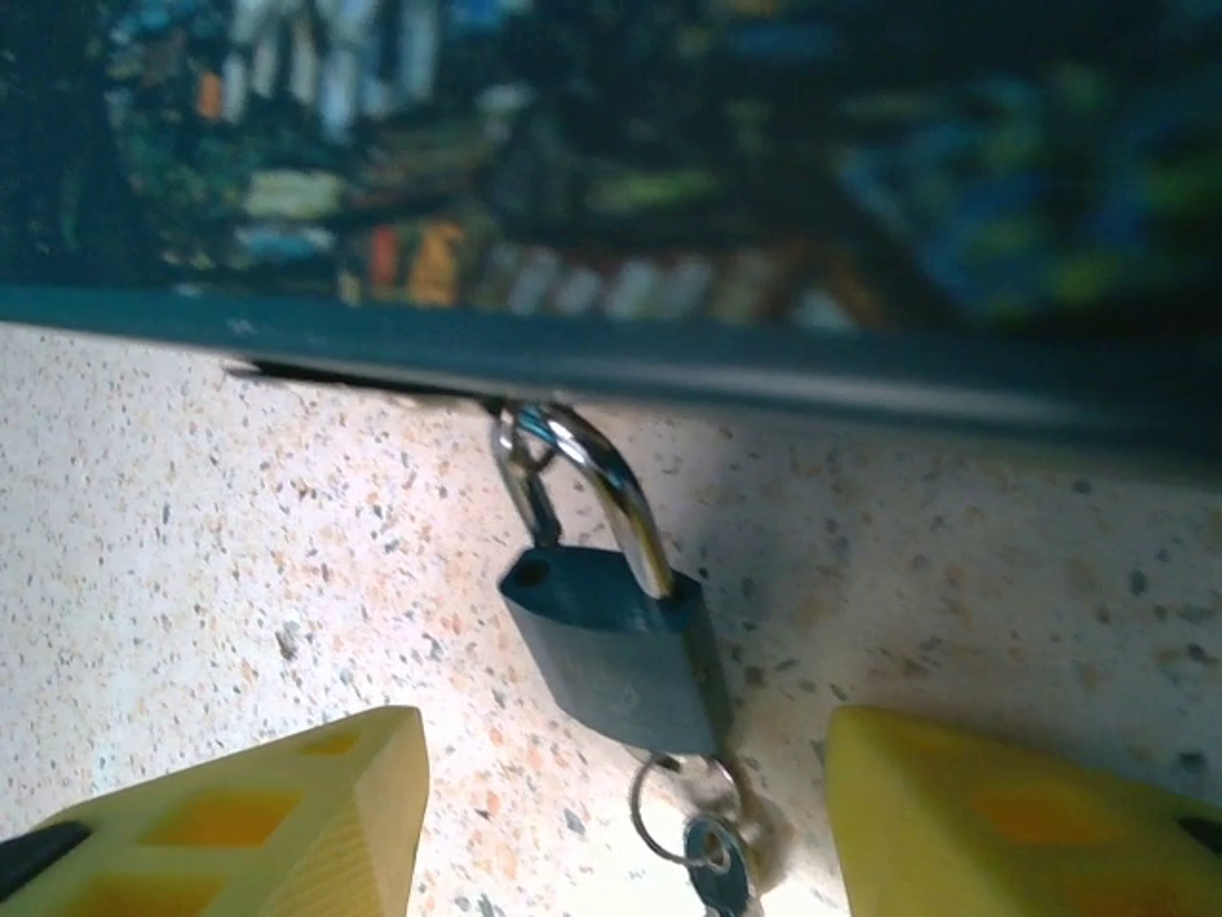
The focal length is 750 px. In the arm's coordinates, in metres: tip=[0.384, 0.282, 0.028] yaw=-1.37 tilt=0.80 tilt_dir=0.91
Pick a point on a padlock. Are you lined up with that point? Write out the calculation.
Padlock: pixel (617, 629)
Spot straight below the gripper: (624, 744)
Offset right in the picture ≈ 0.007 m
Offset up in the picture ≈ 0.015 m
Picture right, in the arm's axes = (cos(yaw), sin(yaw)) = (cos(-1.37), sin(-1.37)) = (0.199, -0.980)
Picture up, in the arm's axes = (-sin(yaw), cos(yaw)) = (0.980, 0.199)
Move = offset right × picture right + offset up × picture up = 0.007 × (0.199, -0.980) + 0.015 × (0.980, 0.199) = (0.016, -0.004) m
New position = tip + move = (0.384, 0.282) + (0.016, -0.004) = (0.400, 0.278) m
Distance to move = √(0.016² + (-0.004)²) = 0.016 m
Lined up (within 0.02 m)? 0.016 < 0.02, so yes
